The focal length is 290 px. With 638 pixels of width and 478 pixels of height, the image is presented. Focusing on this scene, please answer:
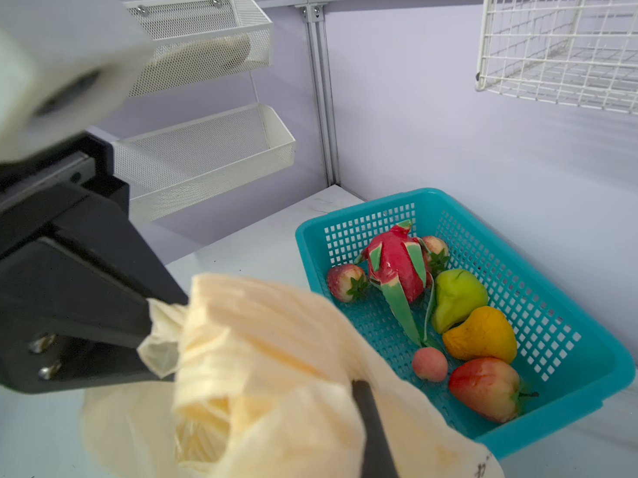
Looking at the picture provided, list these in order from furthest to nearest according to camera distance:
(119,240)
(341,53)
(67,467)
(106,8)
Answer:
(341,53) > (67,467) > (119,240) > (106,8)

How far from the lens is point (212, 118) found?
0.58m

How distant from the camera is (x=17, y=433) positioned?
1.361 feet

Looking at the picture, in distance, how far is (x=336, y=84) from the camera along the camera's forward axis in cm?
64.9

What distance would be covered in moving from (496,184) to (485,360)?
0.24m

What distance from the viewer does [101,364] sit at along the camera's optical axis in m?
0.12

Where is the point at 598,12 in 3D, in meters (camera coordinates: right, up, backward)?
(0.259, 0.196, -0.241)

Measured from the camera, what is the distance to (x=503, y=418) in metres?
0.29

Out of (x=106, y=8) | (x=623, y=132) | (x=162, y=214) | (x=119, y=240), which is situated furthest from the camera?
(x=162, y=214)

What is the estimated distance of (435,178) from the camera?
0.51 m

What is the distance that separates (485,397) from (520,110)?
324mm

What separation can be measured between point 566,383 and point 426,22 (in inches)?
18.46

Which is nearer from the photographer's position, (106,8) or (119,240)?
(106,8)

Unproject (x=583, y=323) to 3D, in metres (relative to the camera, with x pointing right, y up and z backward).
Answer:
(0.269, -0.080, -0.274)

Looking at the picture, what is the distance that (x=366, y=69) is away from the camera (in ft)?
1.81

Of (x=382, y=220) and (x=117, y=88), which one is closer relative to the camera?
(x=117, y=88)

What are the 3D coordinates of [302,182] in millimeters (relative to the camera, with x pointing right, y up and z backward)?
(-41, 140, -770)

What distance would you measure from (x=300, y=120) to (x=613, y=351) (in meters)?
0.66

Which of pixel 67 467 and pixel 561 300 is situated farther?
pixel 67 467

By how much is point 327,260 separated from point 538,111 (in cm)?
35.6

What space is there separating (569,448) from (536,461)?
1.53 inches

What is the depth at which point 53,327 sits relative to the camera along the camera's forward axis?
0.314 feet

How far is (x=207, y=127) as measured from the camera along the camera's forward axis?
57.5 centimetres
